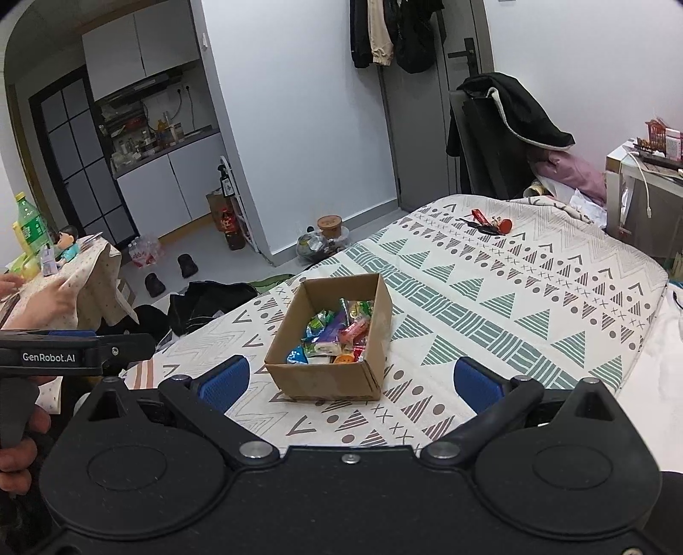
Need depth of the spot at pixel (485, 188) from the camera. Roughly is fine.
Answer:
97 cm
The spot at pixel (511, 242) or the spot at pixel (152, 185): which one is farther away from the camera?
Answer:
the spot at pixel (152, 185)
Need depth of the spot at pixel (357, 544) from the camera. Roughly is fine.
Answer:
3 cm
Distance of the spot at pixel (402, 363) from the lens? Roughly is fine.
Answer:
49 cm
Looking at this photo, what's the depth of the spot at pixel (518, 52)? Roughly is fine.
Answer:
90 cm
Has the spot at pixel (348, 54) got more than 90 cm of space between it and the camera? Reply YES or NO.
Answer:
YES
